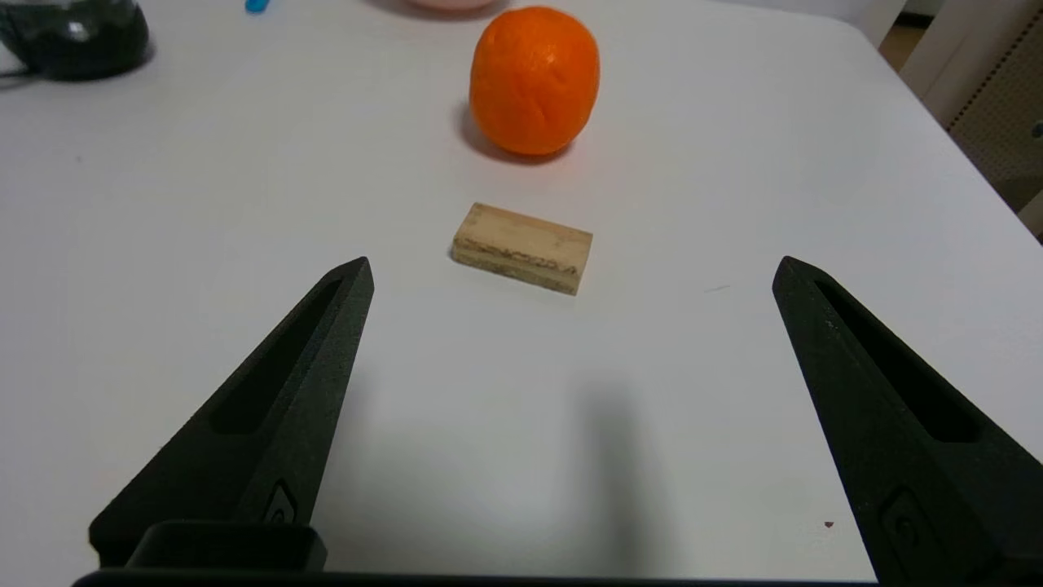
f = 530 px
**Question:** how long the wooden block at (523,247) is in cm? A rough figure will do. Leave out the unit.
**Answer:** 6

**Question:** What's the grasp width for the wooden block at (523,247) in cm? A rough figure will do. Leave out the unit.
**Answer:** 3

